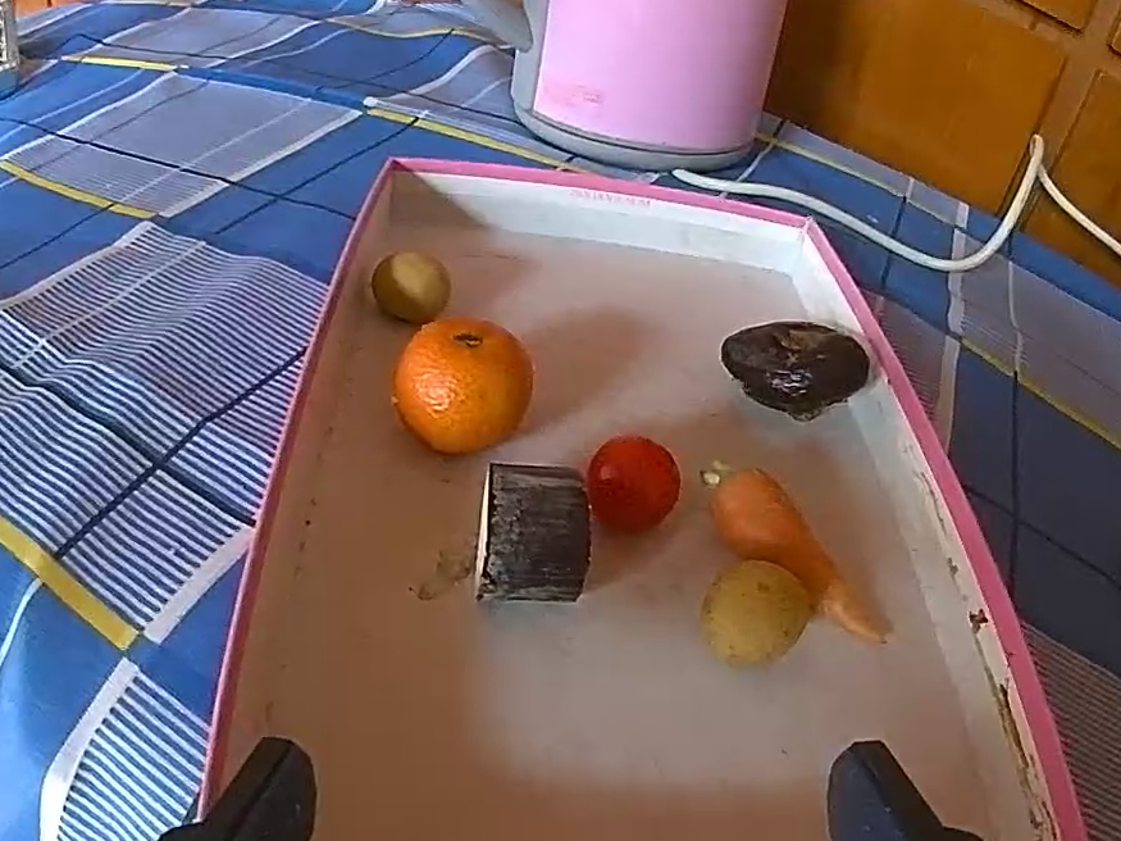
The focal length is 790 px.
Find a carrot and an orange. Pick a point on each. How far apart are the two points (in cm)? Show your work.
Carrot: pixel (756, 514), depth ~ 20.8 cm
Orange: pixel (464, 376), depth ~ 20.5 cm
Gap across the image ~ 8.6 cm
Depth gap = 20.8 - 20.5 = 0.3 cm
Straight-line distance = sqrt(gap across the image**2 + depth gap**2) = sqrt(8.6**2 + 0.3**2) = 8.6 cm
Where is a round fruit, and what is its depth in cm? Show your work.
Position in the image: (636, 480)
Opposite edges: (632, 435), (632, 531)
Apparent size = 531 - 435 = 96 px
True size ~ 2.6 cm
Depth = focal length * true size / apparent size = 790 * 2.6 / 96 = 21.4 cm
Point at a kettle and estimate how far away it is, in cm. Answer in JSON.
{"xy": [642, 35], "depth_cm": 33.6}
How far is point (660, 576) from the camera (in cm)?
21.1
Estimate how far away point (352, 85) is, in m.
0.43
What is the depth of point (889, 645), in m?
0.21
